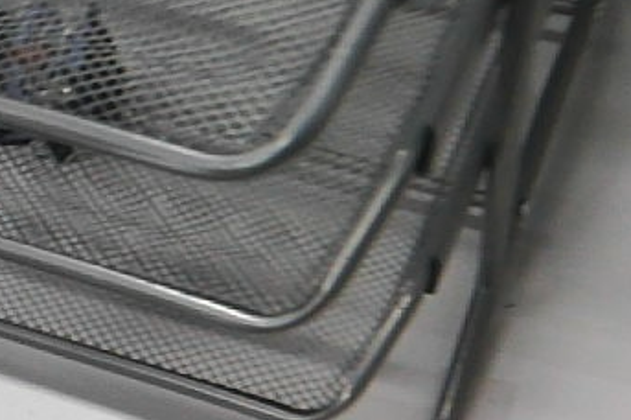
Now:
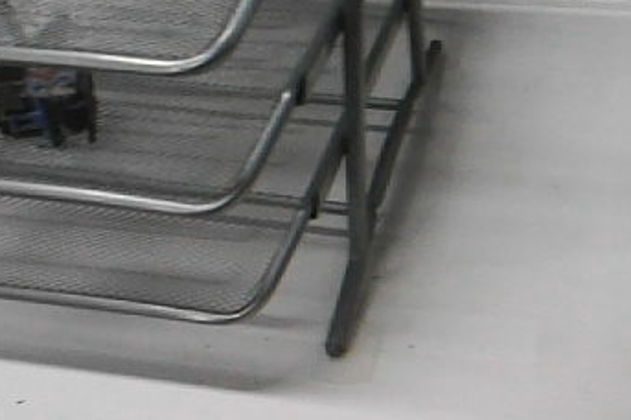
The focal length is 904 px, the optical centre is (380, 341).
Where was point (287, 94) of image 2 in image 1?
[405, 153]
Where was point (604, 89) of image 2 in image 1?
out of view
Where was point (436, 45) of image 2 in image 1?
out of view
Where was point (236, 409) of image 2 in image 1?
out of view
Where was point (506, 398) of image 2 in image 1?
out of view
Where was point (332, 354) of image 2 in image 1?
out of view
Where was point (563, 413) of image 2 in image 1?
out of view
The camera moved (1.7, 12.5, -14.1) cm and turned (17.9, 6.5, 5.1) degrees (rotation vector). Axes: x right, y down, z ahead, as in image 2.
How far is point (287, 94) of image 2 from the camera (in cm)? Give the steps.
Match in image 1: (405, 153)
Lens distortion: small
Without the rotation = (405, 153) rotated by (-17.9, -6.5, -5.1) degrees = (298, 441)
Parallax in y = 441 - 94 = 347 px
Pixels from centre = 441 - 341 = 100 px
Depth = (focal length × move down - pixels from centre × move ahead) / parallax = (904 × 12.5 - 100 × (-14.1)) / 347 = (11300 - (-1410)) / 347 = 12710 / 347 = 36.6 cm
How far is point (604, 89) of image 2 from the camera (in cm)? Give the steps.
Match in image 1: out of view, so can't triangulate
Depth by eye ≈ 58.2 cm
